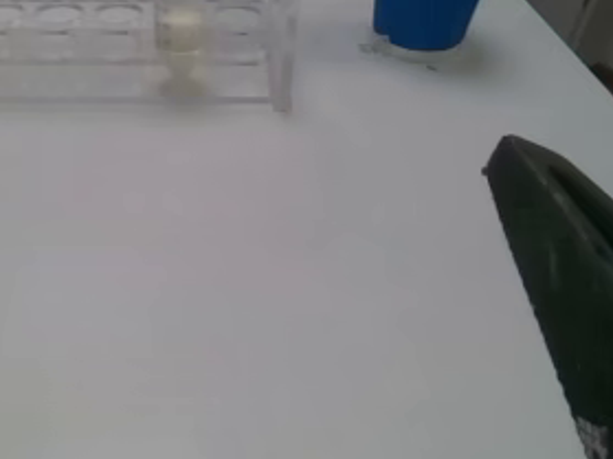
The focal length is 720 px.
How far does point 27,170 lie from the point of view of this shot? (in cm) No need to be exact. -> Somewhere near 35 cm.
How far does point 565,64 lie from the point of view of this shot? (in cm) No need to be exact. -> Somewhere near 49 cm.
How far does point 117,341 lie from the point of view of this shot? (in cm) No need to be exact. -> Somewhere near 28 cm.
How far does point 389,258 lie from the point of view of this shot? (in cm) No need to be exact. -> Somewhere near 34 cm.
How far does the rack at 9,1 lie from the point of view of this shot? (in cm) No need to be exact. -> Somewhere near 35 cm.
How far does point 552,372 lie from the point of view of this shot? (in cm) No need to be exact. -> Somewhere near 31 cm.
